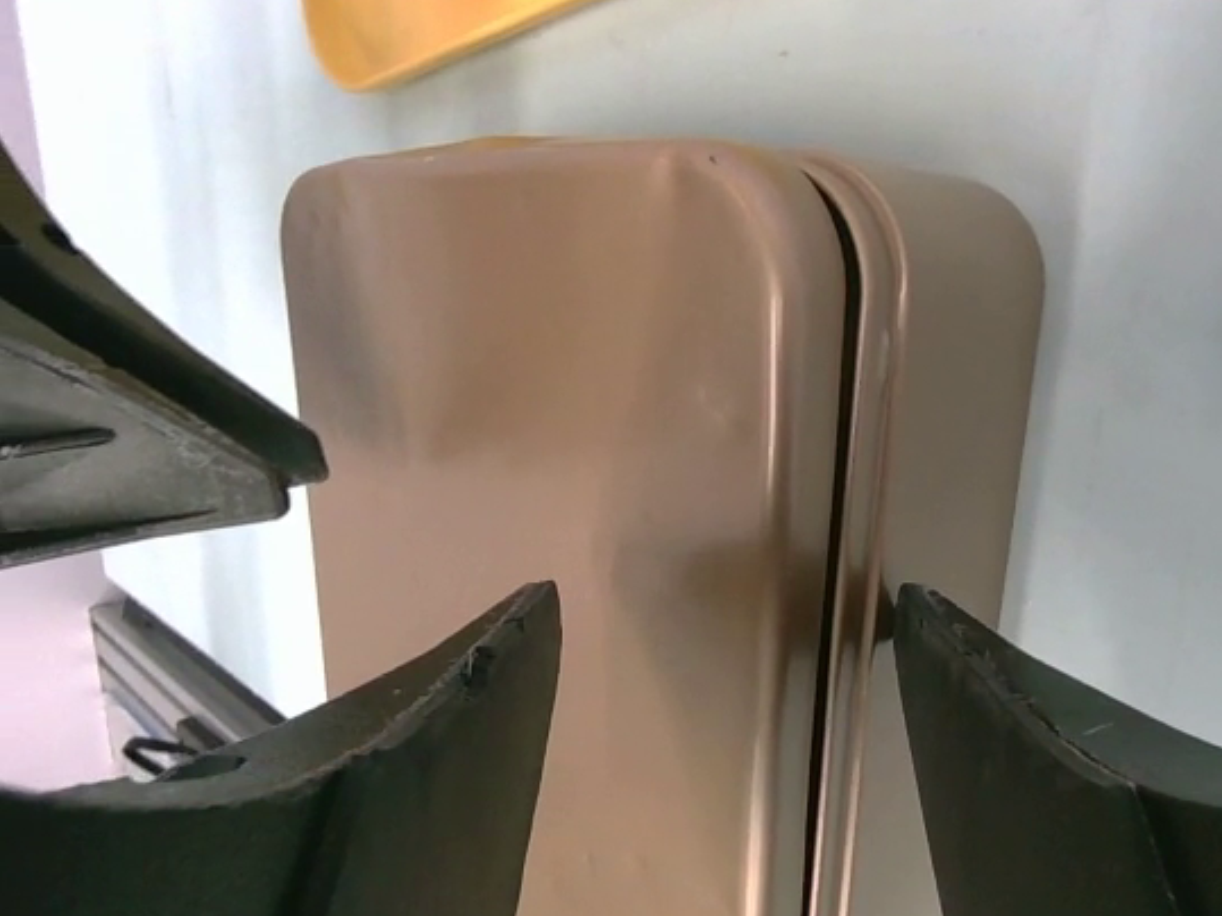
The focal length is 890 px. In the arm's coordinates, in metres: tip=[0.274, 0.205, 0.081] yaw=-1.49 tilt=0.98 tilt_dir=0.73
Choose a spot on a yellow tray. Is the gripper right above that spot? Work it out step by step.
Yellow tray: at (384, 26)
Spot straight below the gripper: (726, 599)
Offset right in the picture ≈ -0.196 m
Offset up in the picture ≈ 0.148 m
Picture right, in the arm's axes = (cos(yaw), sin(yaw)) = (cos(-1.49), sin(-1.49)) = (0.081, -0.997)
Picture up, in the arm's axes = (-sin(yaw), cos(yaw)) = (0.997, 0.081)
Move = offset right · picture right + offset up · picture up = -0.196 · (0.081, -0.997) + 0.148 · (0.997, 0.081) = (0.132, 0.207) m
Target = tip + move = (0.274, 0.205) + (0.132, 0.207) = (0.406, 0.412) m
Distance to move = √(0.132² + 0.207²) = 0.246 m
Lined up (within 0.02 m)? 0.246 ≥ 0.02, so no
